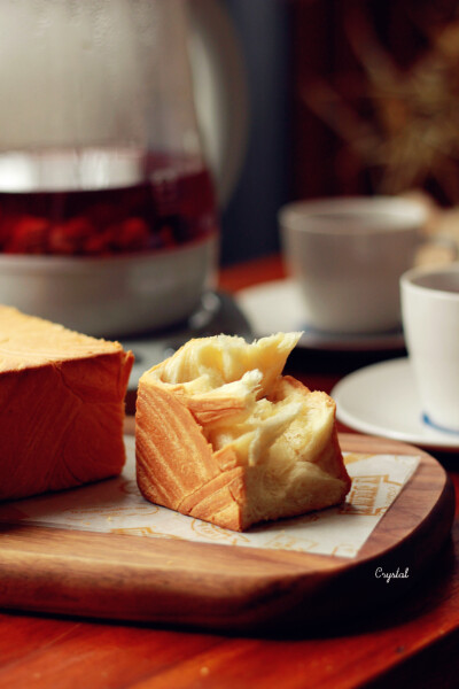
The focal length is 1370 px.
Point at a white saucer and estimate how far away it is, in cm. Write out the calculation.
Location: (292, 317)
Opposite edges: (236, 296), (402, 348)
Size in pixels = √((402 − 236)² + (348 − 296)²) = 174 px
Physical size ≈ 10.7 cm
Depth = focal length × physical size ÷ size in pixels = 1370 × 10.7 ÷ 174 = 84.2 cm
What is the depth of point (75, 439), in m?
0.58
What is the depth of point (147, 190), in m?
0.71
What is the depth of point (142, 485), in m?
0.56
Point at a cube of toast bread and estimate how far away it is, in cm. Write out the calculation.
Location: (236, 434)
Opposite edges: (138, 393), (349, 482)
Size in pixels = √((349 − 138)² + (482 − 393)²) = 229 px
Physical size ≈ 9.1 cm
Depth = focal length × physical size ÷ size in pixels = 1370 × 9.1 ÷ 229 = 54.4 cm
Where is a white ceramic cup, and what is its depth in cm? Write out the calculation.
Location: (351, 258)
Opposite edges: (339, 332), (362, 198)
Size in pixels = √((362 − 339)² + (332 − 198)²) = 136 px
Physical size ≈ 7.9 cm
Depth = focal length × physical size ÷ size in pixels = 1370 × 7.9 ÷ 136 = 79.6 cm
